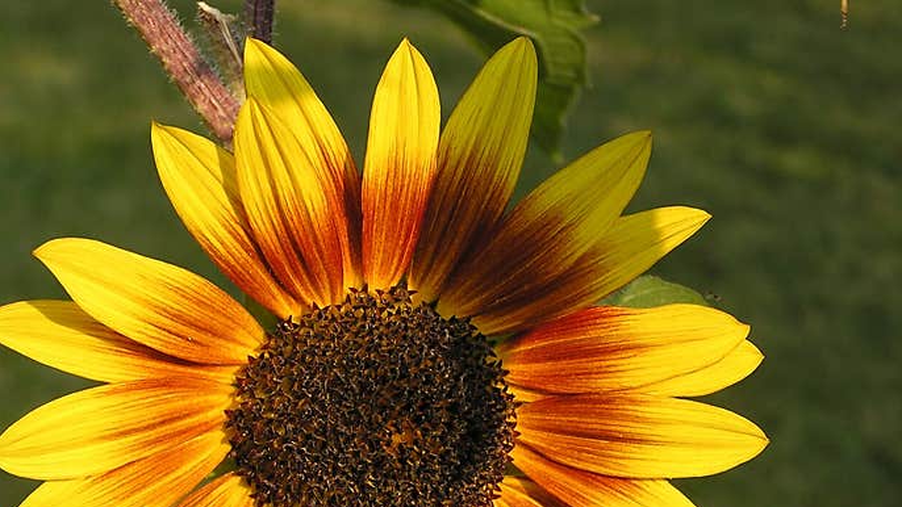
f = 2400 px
How far is the sunflower from me, looking through this camera?
1: 45.7 cm
2: 80.8 cm
Answer: 1
In this picture, how far from the camera is pixel (x=388, y=398)?
1: 45.6 cm
2: 209.3 cm
3: 97.7 cm
Answer: 1
Give the depth of pixel (x=488, y=134) relative to the camera.
1: 41.7 cm
2: 27.7 cm
Answer: 1
